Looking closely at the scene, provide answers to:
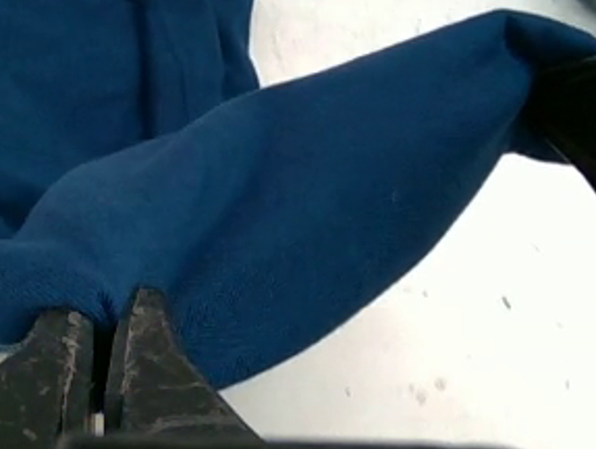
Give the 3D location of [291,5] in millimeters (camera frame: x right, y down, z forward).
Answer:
(-4, -120, 451)

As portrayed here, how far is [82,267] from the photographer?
13.2cm

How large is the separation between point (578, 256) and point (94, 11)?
1.115 feet

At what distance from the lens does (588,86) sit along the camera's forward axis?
22.0 centimetres

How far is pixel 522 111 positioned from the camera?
237 mm

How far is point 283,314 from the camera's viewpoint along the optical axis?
0.17 m

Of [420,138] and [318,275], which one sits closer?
[318,275]

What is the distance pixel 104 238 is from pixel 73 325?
30 millimetres

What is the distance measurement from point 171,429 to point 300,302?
0.322 ft

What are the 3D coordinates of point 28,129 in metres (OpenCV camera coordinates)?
(-0.113, -0.040, 0.330)

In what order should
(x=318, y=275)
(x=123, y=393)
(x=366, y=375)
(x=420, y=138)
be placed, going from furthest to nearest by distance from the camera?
(x=366, y=375)
(x=420, y=138)
(x=318, y=275)
(x=123, y=393)

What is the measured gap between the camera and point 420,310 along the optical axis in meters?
0.46

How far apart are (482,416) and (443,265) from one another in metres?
0.08

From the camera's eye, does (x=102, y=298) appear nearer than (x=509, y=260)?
Yes

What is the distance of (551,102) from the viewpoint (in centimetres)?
23.1

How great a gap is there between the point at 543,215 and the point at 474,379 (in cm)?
12.2

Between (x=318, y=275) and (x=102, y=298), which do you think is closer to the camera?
(x=102, y=298)

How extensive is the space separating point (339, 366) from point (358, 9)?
204 millimetres

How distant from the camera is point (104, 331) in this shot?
0.388ft

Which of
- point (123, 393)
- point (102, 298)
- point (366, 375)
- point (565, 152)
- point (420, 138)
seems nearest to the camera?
point (123, 393)

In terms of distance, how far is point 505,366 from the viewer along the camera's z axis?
1.594 ft

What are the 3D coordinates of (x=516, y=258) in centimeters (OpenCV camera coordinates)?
(12.5, 2.0, 51.1)

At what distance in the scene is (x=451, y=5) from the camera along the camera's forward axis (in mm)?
528
